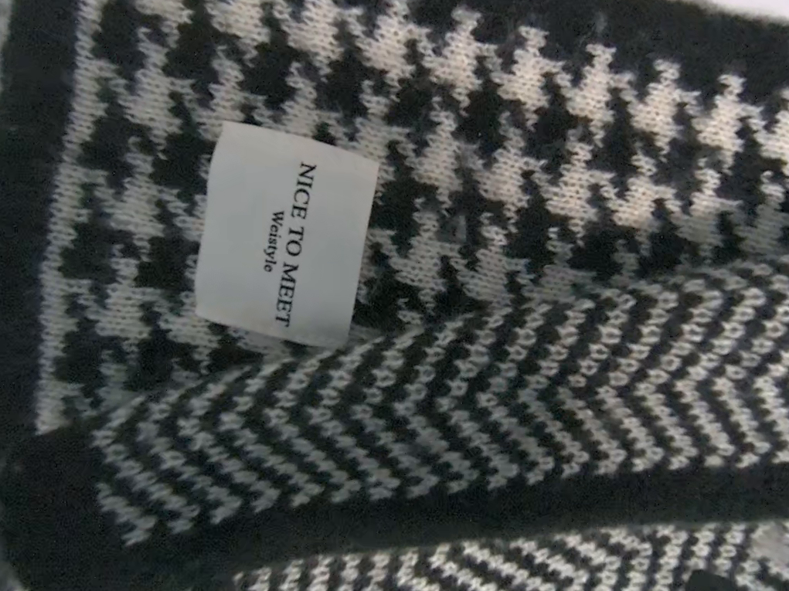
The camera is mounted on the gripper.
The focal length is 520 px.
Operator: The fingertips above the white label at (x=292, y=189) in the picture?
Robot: No.
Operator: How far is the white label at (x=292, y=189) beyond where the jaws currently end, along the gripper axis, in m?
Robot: About 0.067 m, forward only.
